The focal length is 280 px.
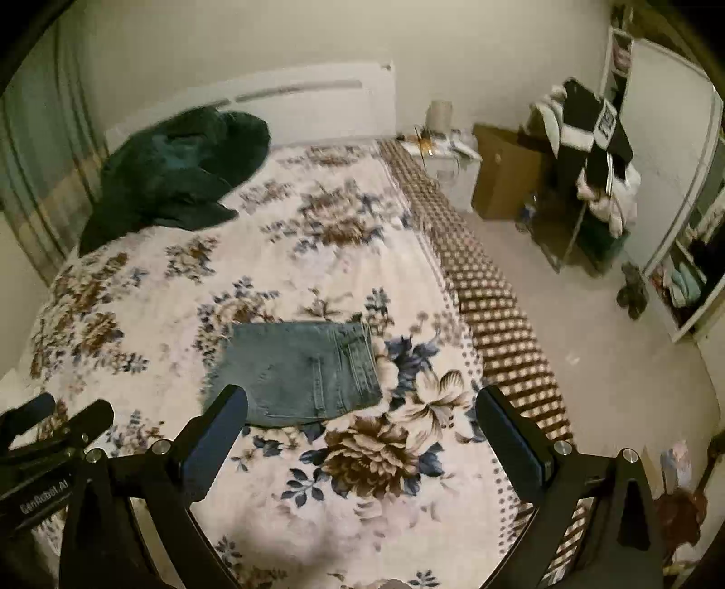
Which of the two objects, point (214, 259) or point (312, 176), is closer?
point (214, 259)

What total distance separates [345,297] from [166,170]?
2.905ft

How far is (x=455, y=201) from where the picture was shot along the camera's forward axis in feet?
5.360

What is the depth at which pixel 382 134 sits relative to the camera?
1468mm

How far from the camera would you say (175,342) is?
564mm

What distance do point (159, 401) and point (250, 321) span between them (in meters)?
0.289

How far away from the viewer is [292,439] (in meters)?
0.442

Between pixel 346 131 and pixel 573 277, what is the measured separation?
1702 mm

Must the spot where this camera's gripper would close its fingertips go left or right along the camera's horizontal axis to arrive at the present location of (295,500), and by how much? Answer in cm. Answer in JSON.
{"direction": "left", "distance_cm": 10.6}

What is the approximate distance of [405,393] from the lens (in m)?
0.491

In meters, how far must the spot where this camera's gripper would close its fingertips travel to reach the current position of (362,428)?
0.371

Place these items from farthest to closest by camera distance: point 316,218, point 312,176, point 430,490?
point 312,176
point 316,218
point 430,490

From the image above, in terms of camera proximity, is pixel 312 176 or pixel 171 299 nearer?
pixel 171 299

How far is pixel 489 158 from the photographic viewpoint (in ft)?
4.908

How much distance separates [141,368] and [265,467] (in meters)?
0.400

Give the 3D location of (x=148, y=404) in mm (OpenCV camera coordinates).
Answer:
(-463, 220, 460)

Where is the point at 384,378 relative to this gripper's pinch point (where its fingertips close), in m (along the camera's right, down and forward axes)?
(0.049, 0.103, 0.384)

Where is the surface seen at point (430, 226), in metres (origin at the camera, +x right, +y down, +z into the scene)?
(0.225, -0.244, 0.823)

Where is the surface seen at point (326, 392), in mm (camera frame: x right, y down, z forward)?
(-56, 155, 480)

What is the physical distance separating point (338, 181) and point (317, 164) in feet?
0.708

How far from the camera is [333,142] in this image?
143.2cm

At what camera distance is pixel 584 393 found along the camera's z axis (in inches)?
36.97

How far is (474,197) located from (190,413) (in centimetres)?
201.7

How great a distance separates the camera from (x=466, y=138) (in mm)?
1544

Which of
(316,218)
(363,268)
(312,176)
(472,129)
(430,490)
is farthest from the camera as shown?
(472,129)

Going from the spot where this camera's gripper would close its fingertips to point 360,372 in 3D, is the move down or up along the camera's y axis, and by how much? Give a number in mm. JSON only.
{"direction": "down", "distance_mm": 81}
